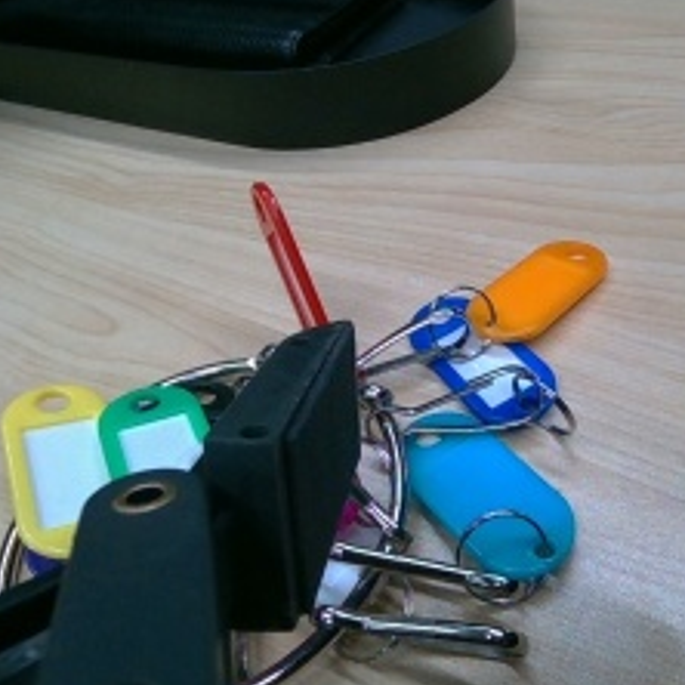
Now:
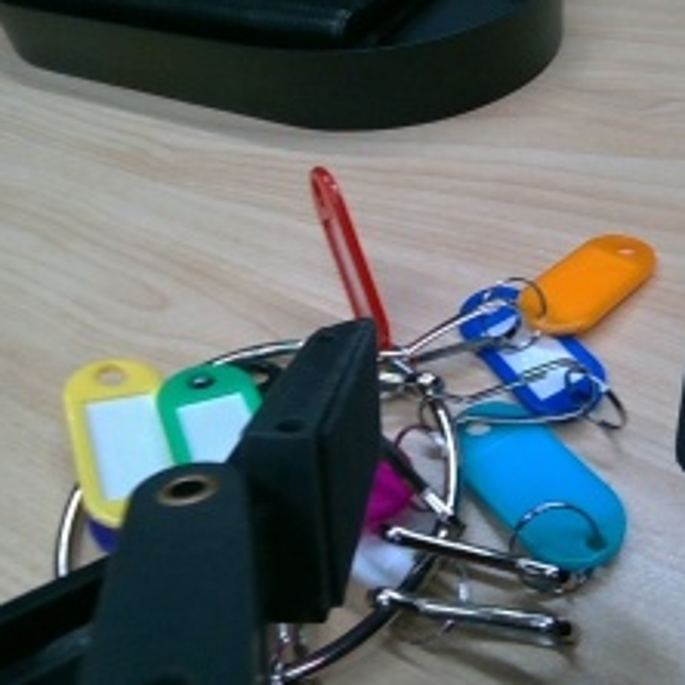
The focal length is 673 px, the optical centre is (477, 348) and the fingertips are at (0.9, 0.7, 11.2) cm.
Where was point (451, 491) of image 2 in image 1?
[397, 504]
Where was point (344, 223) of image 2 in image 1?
[285, 237]
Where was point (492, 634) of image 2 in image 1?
[440, 648]
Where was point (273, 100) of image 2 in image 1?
[226, 121]
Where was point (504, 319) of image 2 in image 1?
[455, 329]
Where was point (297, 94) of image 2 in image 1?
[251, 114]
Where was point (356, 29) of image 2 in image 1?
[309, 48]
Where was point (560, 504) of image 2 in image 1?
[506, 513]
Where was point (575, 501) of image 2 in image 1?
[523, 509]
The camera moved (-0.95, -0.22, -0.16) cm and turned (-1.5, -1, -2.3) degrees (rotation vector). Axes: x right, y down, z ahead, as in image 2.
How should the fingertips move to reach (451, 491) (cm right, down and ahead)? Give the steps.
Same point in image 1: (397, 504)
Lens distortion: small
Corrected for the turn = (397, 504) rotated by (1.5, 1, 2.3) degrees = (404, 482)
Parallax in x = 404 - 451 = -47 px
Pixels from centre = 404 - 477 = -73 px
Depth = (focal length * move right - pixels from centre * move ahead) / parallax = (673 * (-0.95) - (-73) * (-0.16)) / (-47) = (-639.35 - 11.68) / (-47) = -651.03 / (-47) = 13.9 cm
Right of the camera = (x - centre x) * depth / focal length = (451 - 477) * 13.9 / 673 = -0.5 cm
Down from the camera = (y - centre y) * depth / focal length = (491 - 348) * 13.9 / 673 = 3.0 cm
From the fingertips = (right, down, depth) - fingertips = (-0.5, 3.0, 13.9) - (0.9, 0.7, 11.2) = (-1.4, 2.3, 2.7) cm
Between the fingers? no
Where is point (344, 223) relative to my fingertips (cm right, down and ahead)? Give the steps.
Same point in image 1: (285, 237)
Lens distortion: small
Corrected for the turn = (285, 237) rotated by (1.5, 1, 2.3) degrees = (302, 212)
Parallax in x = 302 - 344 = -42 px
Pixels from centre = 302 - 477 = -175 px
Depth = (focal length * move right - pixels from centre * move ahead) / parallax = (673 * (-0.95) - (-175) * (-0.16)) / (-42) = (-639.35 - 28) / (-42) = -667.35 / (-42) = 15.9 cm
Right of the camera = (x - centre x) * depth / focal length = (344 - 477) * 15.9 / 673 = -3.1 cm
Down from the camera = (y - centre y) * depth / focal length = (223 - 348) * 15.9 / 673 = -3.0 cm
From the fingertips = (right, down, depth) - fingertips = (-3.1, -3.0, 15.9) - (0.9, 0.7, 11.2) = (-4.0, -3.7, 4.7) cm
Between the fingers? no
